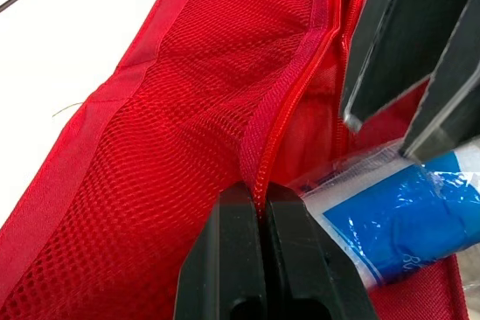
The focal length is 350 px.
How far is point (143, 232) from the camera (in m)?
0.100
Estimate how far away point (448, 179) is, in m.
0.093
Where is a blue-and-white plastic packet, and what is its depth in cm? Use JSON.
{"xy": [399, 214], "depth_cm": 9.3}
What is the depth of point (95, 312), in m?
0.087
